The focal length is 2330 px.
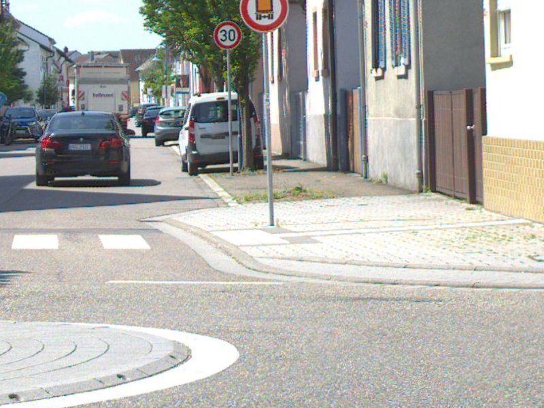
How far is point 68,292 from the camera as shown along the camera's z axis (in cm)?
1833

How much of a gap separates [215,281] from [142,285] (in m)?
0.81

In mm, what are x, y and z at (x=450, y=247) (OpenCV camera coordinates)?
(1751, 424, 22975)

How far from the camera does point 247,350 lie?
1329cm

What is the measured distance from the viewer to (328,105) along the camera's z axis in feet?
183

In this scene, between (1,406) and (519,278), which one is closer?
(1,406)

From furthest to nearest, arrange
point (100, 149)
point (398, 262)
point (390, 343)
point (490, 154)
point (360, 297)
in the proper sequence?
point (100, 149) > point (490, 154) > point (398, 262) > point (360, 297) > point (390, 343)

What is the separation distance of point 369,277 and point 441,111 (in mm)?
16035

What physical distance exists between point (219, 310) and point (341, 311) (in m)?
0.90

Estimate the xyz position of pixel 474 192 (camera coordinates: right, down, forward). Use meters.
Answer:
(2.96, -0.17, 34.20)

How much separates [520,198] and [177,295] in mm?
11641

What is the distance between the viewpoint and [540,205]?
27.6 meters

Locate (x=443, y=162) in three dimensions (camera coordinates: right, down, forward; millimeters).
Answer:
(2630, -627, 35899)

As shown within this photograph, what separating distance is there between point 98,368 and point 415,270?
8.67m

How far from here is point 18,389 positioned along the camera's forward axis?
11250 mm

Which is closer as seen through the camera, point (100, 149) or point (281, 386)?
point (281, 386)

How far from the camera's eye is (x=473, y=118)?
111 ft

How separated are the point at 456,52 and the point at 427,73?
6.10 ft

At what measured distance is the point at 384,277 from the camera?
20033 millimetres

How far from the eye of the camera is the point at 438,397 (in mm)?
11359

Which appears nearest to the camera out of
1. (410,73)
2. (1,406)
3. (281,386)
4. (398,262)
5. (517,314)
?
(1,406)

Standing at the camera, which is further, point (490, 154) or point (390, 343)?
point (490, 154)

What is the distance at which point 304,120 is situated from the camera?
63602 millimetres
